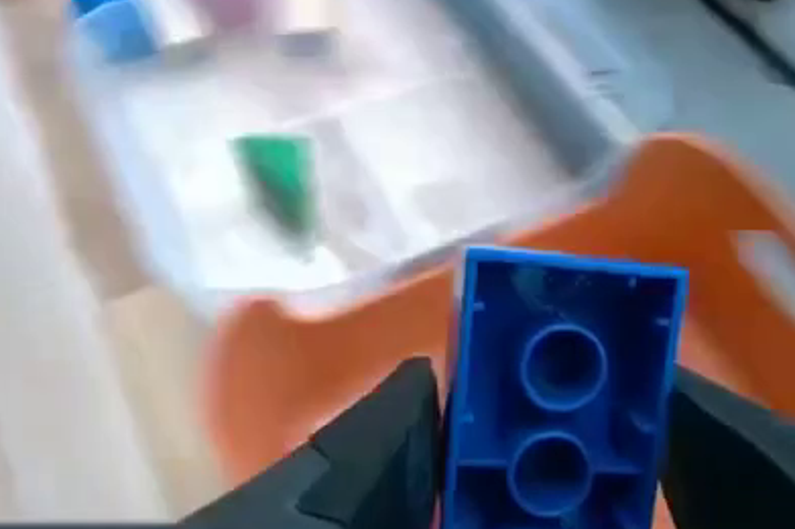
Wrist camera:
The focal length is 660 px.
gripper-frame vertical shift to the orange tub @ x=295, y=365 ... Down 5.3 cm
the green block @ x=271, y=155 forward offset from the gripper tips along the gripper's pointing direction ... 18.0 cm
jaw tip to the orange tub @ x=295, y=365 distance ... 13.9 cm
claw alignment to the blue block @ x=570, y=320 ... Right 0.2 cm, up 1.6 cm
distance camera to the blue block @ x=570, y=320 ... 9.4 cm
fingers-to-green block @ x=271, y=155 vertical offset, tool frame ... Up 0.5 cm
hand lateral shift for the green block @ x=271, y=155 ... Left 10.1 cm
